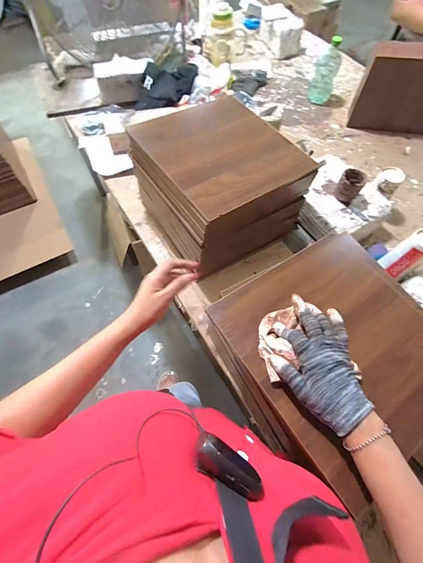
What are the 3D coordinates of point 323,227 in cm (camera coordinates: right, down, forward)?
(31.2, -15.2, 75.1)

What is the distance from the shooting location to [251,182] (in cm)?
56.9

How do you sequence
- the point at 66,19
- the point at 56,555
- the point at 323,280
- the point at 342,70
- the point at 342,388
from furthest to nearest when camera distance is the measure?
the point at 342,70
the point at 66,19
the point at 323,280
the point at 342,388
the point at 56,555

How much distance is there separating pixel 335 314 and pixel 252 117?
57.5 cm

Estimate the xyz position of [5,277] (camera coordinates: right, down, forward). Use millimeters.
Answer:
(-1315, -23, 1717)

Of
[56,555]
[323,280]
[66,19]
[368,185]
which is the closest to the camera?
[56,555]

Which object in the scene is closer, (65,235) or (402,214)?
(402,214)

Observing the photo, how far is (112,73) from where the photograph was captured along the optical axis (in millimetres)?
1042

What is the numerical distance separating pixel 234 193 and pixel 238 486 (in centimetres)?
48.4

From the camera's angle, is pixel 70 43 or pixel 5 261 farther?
pixel 5 261

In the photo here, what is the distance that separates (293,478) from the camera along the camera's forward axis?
0.877ft

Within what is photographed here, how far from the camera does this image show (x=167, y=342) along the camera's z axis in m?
1.51

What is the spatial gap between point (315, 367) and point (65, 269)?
1.82 m

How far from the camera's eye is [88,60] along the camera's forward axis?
1.13 meters

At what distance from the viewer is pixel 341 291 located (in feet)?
1.59

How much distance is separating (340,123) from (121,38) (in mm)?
978

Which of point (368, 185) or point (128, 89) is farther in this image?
point (128, 89)

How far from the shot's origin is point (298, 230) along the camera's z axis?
2.792 feet

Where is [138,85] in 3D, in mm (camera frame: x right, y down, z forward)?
(-282, -758, 1038)

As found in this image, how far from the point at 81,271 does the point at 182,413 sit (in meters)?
1.76

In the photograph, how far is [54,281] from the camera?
1772 millimetres

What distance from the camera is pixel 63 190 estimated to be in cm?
202.1

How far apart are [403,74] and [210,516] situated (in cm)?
133.8
